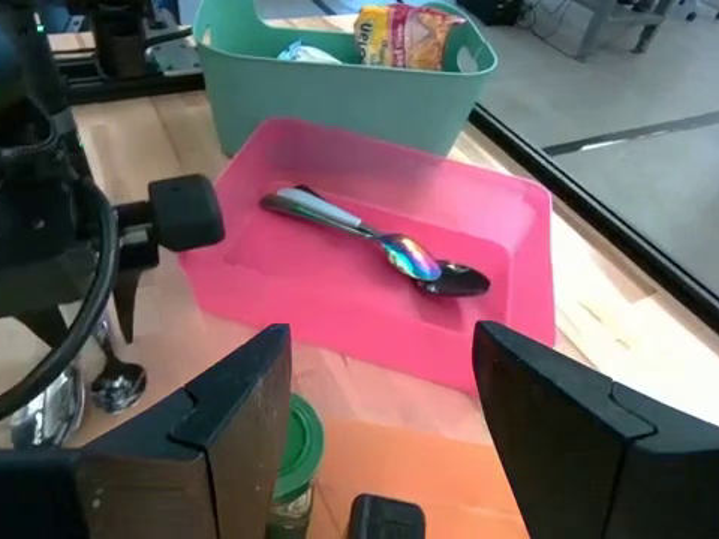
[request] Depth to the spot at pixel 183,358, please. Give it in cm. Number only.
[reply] 32.9
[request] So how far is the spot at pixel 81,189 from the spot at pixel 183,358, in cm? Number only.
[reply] 14.0
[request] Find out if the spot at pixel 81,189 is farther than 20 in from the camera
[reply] nope
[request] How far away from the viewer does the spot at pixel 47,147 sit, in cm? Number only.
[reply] 21.8
